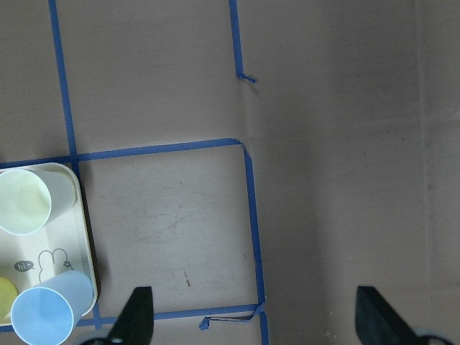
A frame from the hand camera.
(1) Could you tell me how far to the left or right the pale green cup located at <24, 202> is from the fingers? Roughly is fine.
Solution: Left: 12 inches.
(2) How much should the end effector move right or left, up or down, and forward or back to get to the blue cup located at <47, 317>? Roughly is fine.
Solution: Left: 10 inches, down: 7 inches, forward: 11 inches.
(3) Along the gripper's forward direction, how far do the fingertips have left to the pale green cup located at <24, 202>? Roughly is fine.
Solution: About 12 inches.
